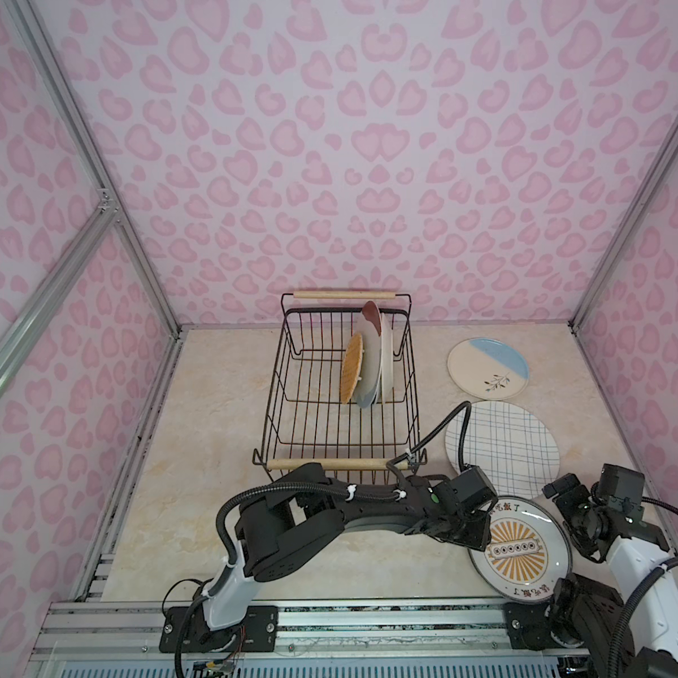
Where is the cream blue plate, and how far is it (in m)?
(483, 368), 1.122 m
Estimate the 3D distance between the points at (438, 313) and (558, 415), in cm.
42.5
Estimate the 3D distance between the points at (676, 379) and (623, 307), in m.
0.23
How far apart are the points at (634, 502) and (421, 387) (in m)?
0.53
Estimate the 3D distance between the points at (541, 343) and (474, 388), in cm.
27.7
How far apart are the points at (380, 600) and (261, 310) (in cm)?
80.5
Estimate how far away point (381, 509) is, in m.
0.56
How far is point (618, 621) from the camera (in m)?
0.46
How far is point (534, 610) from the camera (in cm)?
76.1
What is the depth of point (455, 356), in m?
1.14
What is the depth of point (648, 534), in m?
0.59
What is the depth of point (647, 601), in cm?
48.7
